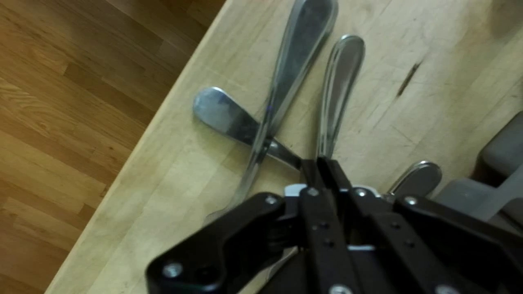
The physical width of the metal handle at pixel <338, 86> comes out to 15 mm.
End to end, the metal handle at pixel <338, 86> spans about 64 mm.
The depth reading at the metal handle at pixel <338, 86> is 159 mm.
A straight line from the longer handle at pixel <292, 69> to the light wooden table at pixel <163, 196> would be 104 mm long.
